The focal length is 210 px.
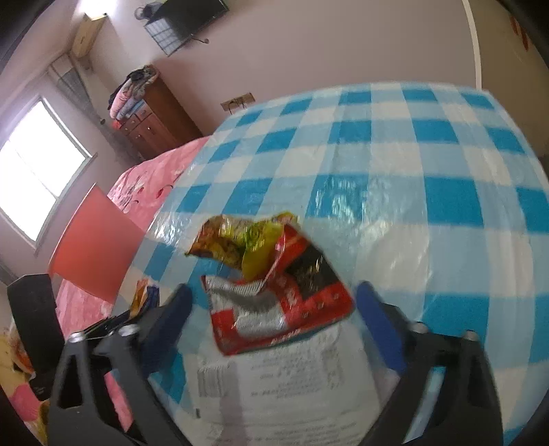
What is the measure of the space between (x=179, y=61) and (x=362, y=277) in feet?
6.748

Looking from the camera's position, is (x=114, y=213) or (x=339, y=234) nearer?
(x=339, y=234)

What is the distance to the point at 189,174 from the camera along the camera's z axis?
1.253 feet

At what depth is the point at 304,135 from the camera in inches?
11.21

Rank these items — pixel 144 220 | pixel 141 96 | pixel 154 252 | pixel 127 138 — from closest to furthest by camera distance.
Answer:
pixel 154 252
pixel 144 220
pixel 141 96
pixel 127 138

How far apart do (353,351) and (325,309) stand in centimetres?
3.6

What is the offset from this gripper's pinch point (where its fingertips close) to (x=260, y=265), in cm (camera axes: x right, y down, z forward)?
(-1.4, -0.6, 3.8)

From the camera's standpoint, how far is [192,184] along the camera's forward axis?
34.9cm

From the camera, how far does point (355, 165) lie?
0.696 feet

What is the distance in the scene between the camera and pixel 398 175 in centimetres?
18.1

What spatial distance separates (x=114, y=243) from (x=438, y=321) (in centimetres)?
44.7

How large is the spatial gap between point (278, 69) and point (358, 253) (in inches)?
59.62

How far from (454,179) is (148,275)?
401 millimetres

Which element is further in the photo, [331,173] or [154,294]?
[331,173]

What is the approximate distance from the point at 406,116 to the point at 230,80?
1630 millimetres

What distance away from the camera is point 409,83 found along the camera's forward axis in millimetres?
264

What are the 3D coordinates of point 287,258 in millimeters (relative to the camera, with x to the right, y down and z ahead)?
(8, 22, 153)

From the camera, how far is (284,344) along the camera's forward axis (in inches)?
5.39

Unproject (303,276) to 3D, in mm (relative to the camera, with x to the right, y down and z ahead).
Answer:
(20, 36, 154)

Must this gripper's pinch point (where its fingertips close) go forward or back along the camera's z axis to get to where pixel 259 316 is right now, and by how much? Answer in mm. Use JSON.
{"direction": "forward", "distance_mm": 20}

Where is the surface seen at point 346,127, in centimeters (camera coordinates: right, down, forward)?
(9.7, -13.9, 25.6)

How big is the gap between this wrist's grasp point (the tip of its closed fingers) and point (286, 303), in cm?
2.9

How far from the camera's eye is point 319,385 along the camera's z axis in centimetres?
10.1

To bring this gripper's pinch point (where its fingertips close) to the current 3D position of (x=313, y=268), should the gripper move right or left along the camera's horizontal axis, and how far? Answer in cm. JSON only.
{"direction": "right", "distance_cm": 2.6}

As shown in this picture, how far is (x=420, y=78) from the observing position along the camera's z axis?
2.636ft

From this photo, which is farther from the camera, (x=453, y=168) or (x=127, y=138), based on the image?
(x=127, y=138)

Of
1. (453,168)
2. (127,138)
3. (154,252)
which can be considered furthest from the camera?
(127,138)
